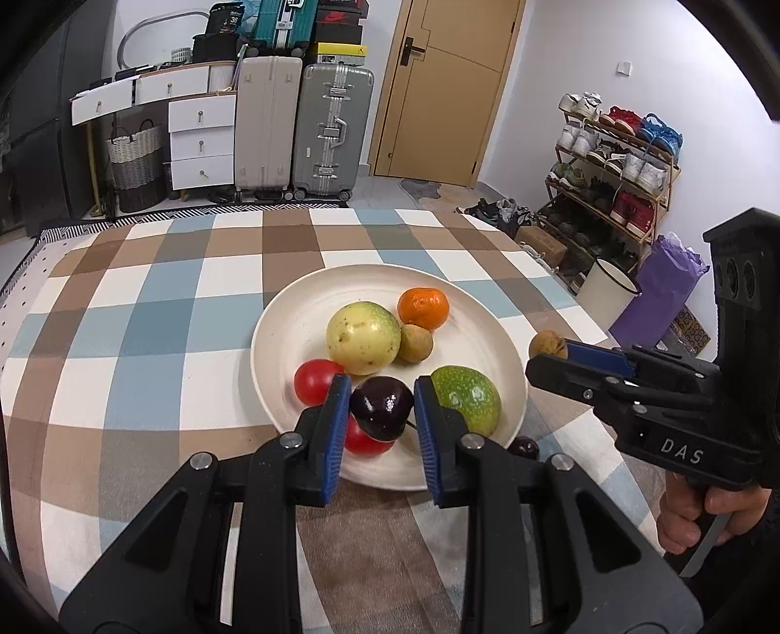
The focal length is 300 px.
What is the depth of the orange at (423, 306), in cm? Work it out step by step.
Physical span ≈ 4.1 cm
Edge pixels: (399, 300), (448, 314)
Span in pixels = √((448 − 399)² + (314 − 300)²) = 51 px
Depth = focal length × physical span / span in pixels = 300 × 4.1 / 51 = 24.1 cm
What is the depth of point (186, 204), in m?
1.27
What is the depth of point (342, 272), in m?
0.26
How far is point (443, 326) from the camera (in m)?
0.26
